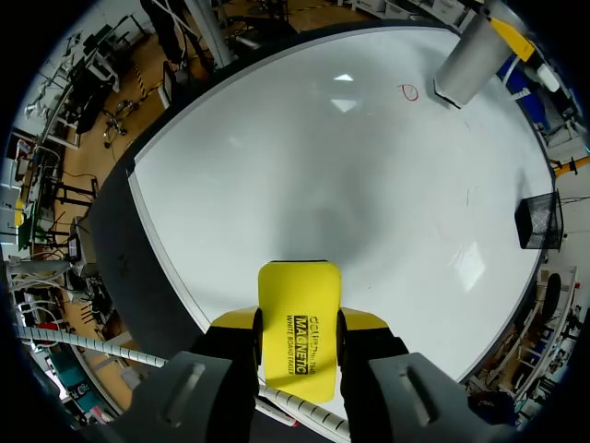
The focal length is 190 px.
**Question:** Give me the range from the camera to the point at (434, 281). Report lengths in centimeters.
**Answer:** It's roughly 17.2 centimeters from the lens.

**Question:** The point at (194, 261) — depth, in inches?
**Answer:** The camera is 7.2 inches from the point at (194, 261).

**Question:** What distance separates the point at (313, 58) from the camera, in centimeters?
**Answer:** Somewhere near 19.2 centimeters.

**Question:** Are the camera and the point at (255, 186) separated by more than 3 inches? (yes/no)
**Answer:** yes

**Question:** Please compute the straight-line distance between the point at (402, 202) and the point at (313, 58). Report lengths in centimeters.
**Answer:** Roughly 22.3 centimeters.

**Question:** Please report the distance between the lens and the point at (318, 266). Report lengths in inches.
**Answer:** About 4.4 inches from the camera.

